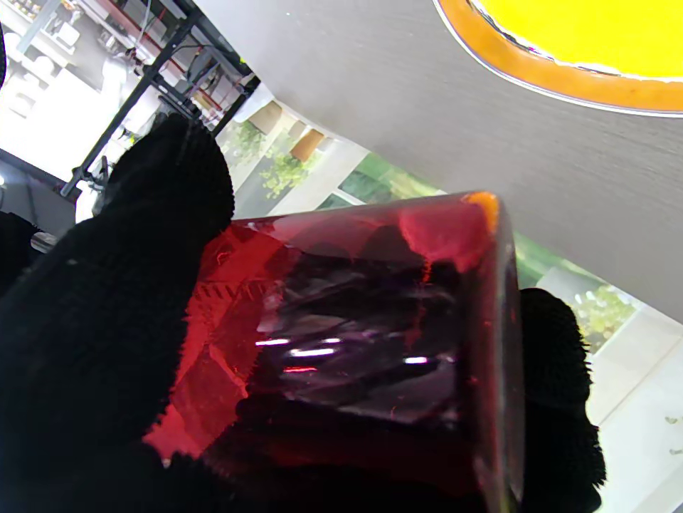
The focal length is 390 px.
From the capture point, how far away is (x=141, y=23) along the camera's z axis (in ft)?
6.569

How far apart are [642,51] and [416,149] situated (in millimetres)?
354

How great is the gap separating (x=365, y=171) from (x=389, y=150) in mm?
99

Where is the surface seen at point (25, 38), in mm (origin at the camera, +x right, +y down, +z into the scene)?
(-1797, -1243, 2112)

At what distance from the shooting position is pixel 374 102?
1.710ft

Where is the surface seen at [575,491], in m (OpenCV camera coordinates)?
(0.058, 0.059, 0.099)

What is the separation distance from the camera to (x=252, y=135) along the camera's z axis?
100.5 cm

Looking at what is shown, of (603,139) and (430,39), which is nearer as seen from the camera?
(603,139)

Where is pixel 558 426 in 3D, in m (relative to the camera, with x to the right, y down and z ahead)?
(0.056, 0.044, 0.103)

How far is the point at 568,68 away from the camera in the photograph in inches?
9.50

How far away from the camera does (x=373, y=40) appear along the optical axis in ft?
1.285

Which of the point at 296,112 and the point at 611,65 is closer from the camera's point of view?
the point at 611,65

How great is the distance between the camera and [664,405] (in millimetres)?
402

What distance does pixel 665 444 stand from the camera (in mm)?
389

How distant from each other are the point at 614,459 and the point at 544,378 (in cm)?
40.9

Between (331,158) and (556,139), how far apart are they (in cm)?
53.6

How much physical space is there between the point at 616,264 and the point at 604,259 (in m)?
0.012

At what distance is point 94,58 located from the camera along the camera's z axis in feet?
7.164

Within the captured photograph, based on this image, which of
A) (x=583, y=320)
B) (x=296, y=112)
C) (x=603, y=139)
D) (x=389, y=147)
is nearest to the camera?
(x=603, y=139)

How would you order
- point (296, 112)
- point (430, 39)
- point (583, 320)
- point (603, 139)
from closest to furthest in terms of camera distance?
point (603, 139) → point (430, 39) → point (583, 320) → point (296, 112)

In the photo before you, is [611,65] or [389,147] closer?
[611,65]

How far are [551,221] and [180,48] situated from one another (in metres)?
1.985

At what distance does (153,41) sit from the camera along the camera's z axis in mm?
2053
